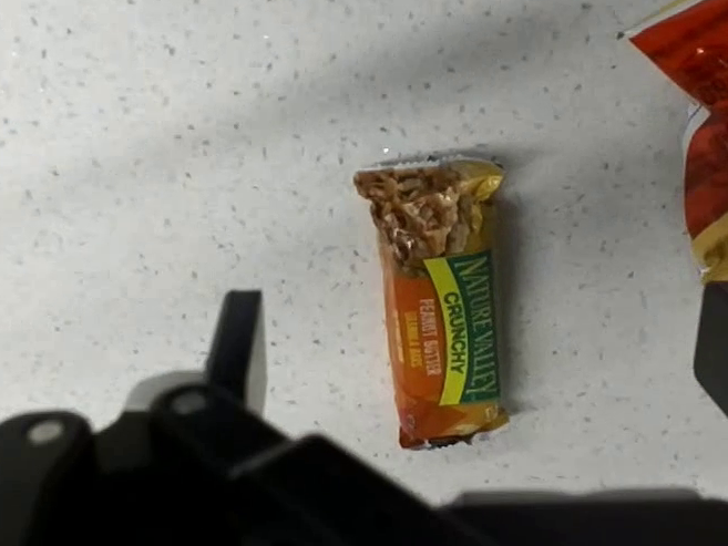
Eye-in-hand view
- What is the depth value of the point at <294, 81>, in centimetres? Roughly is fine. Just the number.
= 28
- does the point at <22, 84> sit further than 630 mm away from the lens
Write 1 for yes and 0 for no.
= 0
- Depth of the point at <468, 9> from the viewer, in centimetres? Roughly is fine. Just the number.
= 27
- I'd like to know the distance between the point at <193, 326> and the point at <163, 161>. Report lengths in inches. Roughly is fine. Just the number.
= 3
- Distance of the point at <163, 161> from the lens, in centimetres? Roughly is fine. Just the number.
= 29
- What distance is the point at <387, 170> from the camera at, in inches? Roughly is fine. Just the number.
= 11
